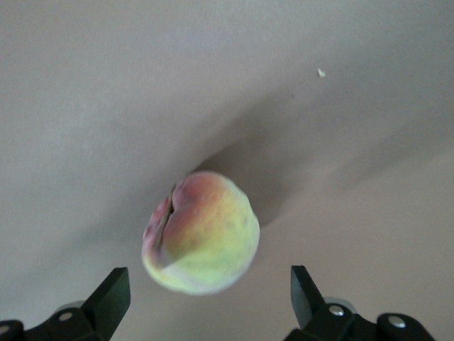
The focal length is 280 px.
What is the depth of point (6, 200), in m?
0.214
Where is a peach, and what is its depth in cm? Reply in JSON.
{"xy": [202, 232], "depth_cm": 16.0}
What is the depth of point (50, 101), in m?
0.185
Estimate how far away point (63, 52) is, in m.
0.173
